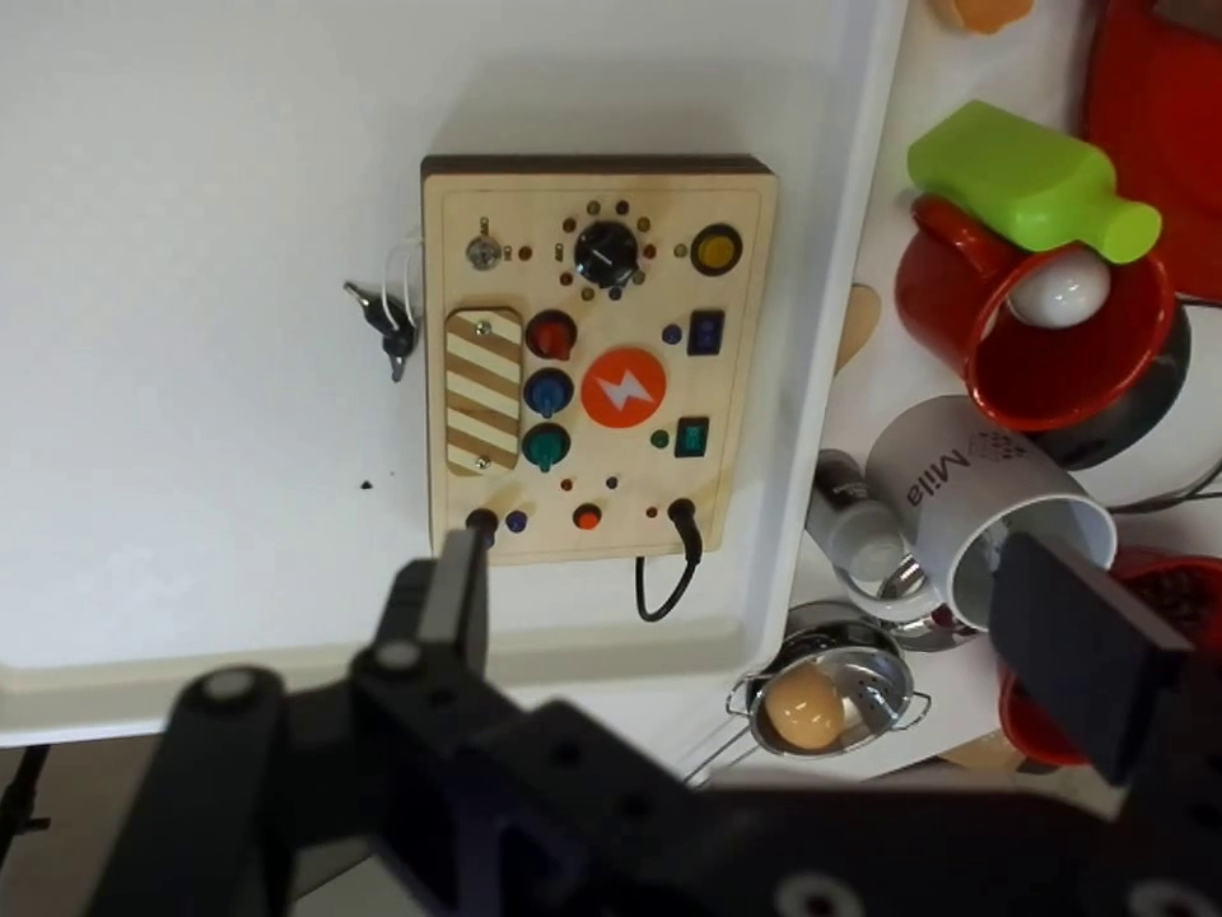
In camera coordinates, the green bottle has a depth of 0.36 m.
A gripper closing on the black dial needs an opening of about 0.03 m.
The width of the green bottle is 0.04 m.
